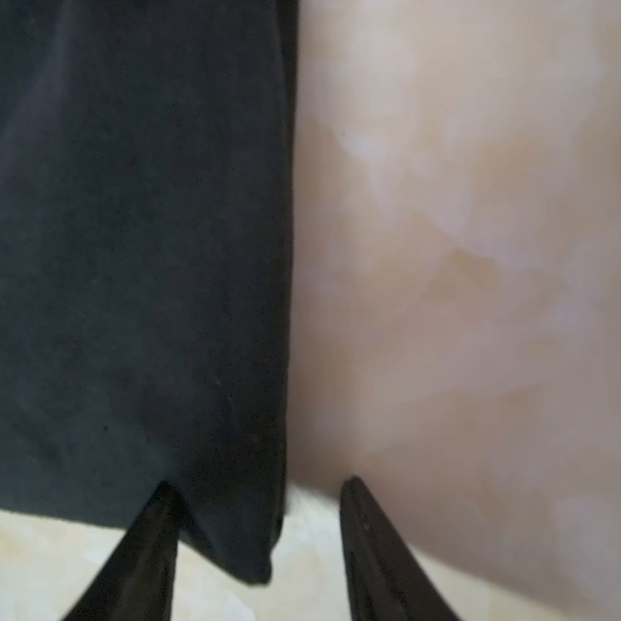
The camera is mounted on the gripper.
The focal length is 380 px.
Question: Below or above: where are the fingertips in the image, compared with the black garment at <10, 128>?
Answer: below

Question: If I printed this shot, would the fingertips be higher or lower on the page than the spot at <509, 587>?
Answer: higher

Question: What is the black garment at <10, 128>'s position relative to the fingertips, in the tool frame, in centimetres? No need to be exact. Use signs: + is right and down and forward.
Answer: (-6, -8, 4)

